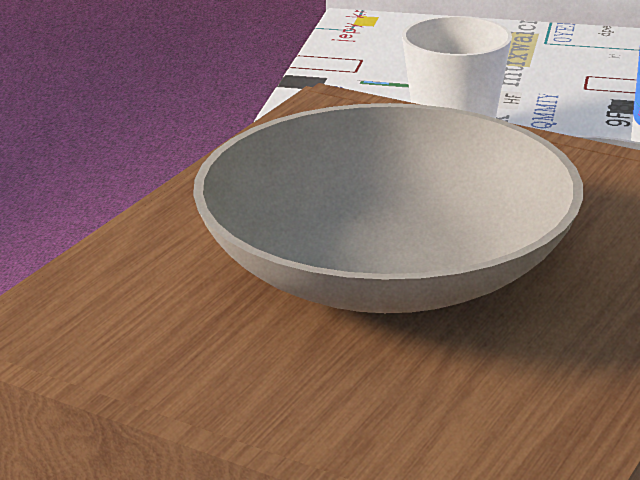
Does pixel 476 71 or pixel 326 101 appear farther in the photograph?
pixel 476 71

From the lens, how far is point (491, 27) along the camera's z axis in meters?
1.200

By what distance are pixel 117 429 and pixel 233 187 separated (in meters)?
0.109

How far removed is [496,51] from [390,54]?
0.256m

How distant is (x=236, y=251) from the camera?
0.430m

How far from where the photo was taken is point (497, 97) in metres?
1.182

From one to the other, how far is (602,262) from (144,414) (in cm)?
16.0

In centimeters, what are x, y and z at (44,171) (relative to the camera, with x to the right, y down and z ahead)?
(-56.2, -14.0, 300.8)

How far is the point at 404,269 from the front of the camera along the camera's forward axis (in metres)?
0.463

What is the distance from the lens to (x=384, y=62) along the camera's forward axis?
4.508 ft

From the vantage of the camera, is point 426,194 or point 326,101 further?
point 326,101

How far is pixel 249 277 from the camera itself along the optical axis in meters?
0.469

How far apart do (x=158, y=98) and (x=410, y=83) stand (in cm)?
219.5

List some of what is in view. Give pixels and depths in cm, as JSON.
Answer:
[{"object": "bowl", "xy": [388, 204], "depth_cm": 50.2}]

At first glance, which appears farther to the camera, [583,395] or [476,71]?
[476,71]

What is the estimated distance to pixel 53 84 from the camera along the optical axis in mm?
3408

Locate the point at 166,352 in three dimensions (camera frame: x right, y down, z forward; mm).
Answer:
(-45, 33, 431)

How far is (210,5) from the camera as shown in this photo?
12.650ft
